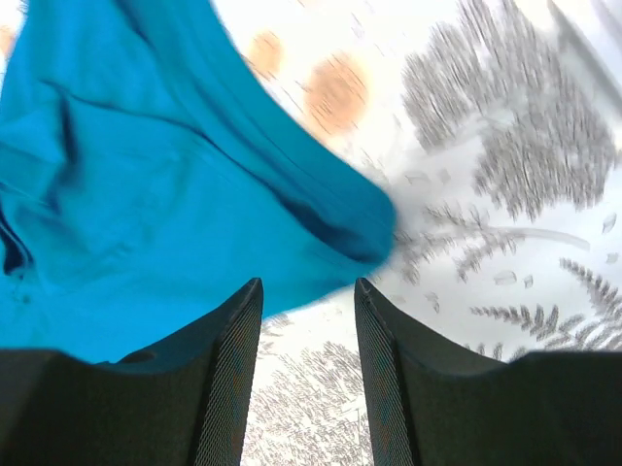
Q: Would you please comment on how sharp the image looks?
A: The image looks somewhat soft and blurry.
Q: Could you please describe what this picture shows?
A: A piece of blue fabric, possibly a garment, lies on a pale surface with a grey leafy pattern and tan spots, with two black gripper fingers at the bottom of the view.
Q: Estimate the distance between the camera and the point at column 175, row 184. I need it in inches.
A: 8.2
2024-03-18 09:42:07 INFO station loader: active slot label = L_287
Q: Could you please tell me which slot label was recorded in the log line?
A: The recorded slot label is L_287.
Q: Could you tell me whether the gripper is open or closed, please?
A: It is open.
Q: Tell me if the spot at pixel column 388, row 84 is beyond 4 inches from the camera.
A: yep
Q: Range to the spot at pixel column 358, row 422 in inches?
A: 9.0
